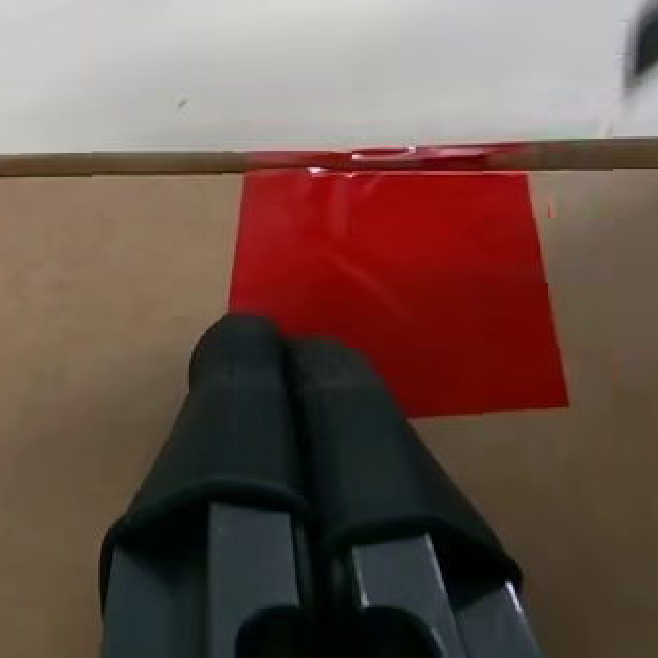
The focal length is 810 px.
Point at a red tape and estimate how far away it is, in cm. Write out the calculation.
Pixel: (406, 286)
Opposite edges: (231, 291), (548, 295)
Size in pixels = sqrt((548 - 231)^2 + (295 - 291)^2) = 317 px
Actual size ≈ 4.5 cm
Distance = focal length * actual size / size in pixels = 810 * 4.5 / 317 = 11.5 cm
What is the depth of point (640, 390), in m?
0.099
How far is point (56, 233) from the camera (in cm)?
13.1
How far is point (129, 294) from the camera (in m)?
0.122
